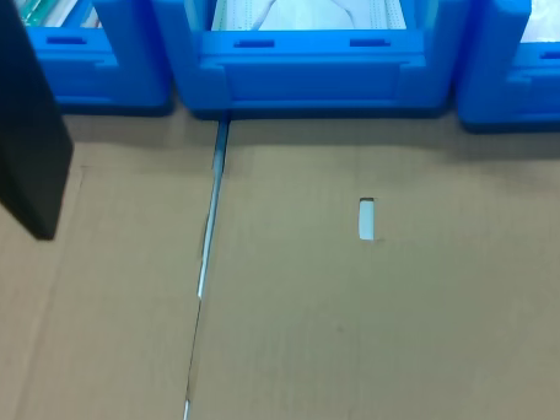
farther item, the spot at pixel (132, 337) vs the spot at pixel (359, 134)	the spot at pixel (359, 134)
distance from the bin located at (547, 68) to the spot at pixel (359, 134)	0.108 m
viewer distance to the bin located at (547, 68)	0.378 m
